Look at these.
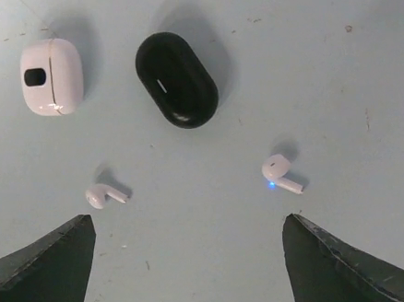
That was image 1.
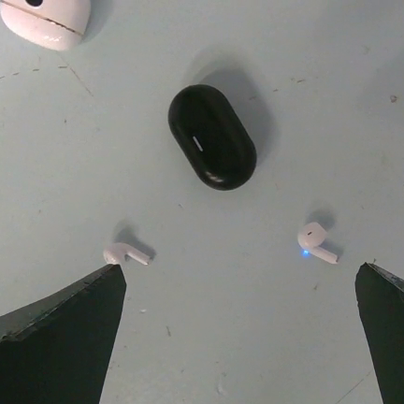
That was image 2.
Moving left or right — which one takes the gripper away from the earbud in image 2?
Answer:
Left
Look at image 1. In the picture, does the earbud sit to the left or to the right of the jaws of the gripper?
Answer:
Right
